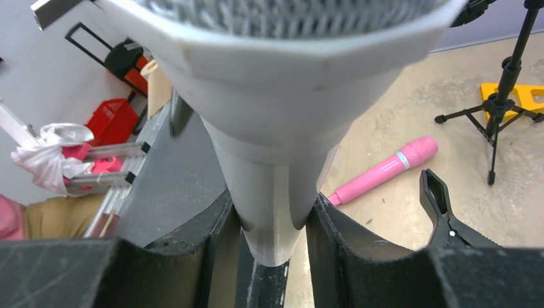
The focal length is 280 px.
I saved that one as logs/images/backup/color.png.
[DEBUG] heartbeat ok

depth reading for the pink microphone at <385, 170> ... 0.51 m.
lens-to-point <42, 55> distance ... 2.19 m.
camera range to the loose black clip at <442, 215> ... 0.21 m.
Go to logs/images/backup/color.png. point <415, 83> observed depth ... 0.64 m.
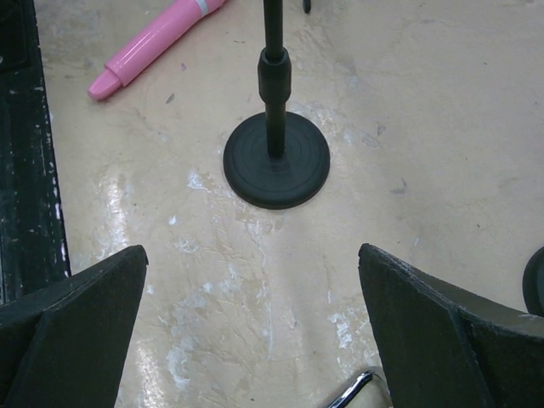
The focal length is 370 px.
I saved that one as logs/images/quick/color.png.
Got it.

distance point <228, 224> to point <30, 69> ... 0.33 m.
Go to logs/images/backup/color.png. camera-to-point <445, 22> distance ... 0.04 m.
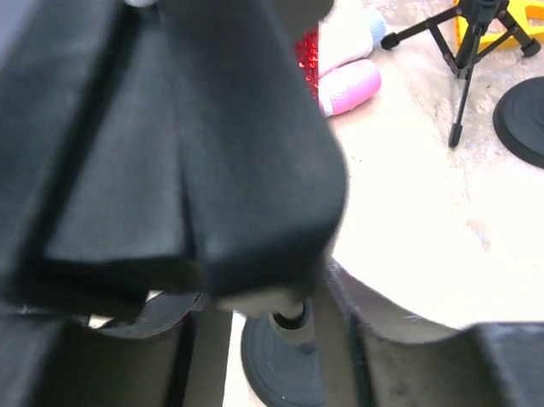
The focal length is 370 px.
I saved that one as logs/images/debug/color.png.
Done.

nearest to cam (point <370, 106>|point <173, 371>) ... Point <173, 371>.
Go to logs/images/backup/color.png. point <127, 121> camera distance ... 2.50 m.
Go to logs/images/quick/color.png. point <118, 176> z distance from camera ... 0.39 m.
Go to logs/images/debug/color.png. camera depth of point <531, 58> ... 0.41 m.
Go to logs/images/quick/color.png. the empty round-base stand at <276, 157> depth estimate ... 0.37 m.
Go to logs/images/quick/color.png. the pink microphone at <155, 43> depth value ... 0.42 m.
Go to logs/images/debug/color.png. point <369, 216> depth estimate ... 0.35 m.
